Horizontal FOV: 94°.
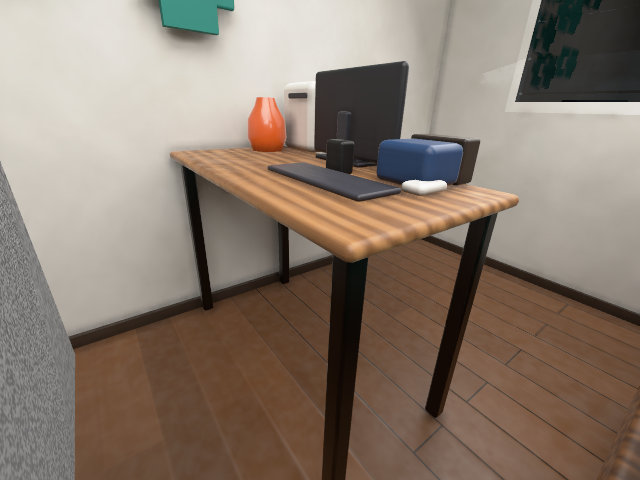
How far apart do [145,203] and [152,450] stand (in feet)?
2.729

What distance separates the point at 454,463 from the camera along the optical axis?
0.827 meters

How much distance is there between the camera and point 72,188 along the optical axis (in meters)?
1.027

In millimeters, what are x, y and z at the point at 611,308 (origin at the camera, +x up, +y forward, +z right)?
(-334, 1466, 1422)

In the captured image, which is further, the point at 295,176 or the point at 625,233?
the point at 625,233

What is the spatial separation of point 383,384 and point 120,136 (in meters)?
1.273

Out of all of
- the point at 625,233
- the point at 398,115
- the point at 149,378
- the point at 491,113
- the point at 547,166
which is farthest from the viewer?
the point at 491,113

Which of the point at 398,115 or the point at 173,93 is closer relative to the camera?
the point at 398,115

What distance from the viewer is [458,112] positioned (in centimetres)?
187.4

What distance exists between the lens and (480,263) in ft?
2.406

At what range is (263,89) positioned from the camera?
129.7 centimetres

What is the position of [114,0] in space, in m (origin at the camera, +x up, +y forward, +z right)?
(0.744, 0.934, -0.639)

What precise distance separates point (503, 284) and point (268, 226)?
4.454 ft

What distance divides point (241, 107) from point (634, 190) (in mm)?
1757

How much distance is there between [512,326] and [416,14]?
1696 millimetres

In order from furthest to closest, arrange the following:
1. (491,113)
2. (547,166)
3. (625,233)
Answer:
(491,113)
(547,166)
(625,233)

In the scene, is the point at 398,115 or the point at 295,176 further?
the point at 398,115

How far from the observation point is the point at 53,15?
87.0cm

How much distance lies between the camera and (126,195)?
112.8 centimetres

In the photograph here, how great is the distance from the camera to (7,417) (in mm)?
212

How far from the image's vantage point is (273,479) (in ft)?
2.557

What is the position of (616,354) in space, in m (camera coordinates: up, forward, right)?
(-0.468, 1.227, 1.211)

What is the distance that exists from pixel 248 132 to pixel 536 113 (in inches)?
57.79
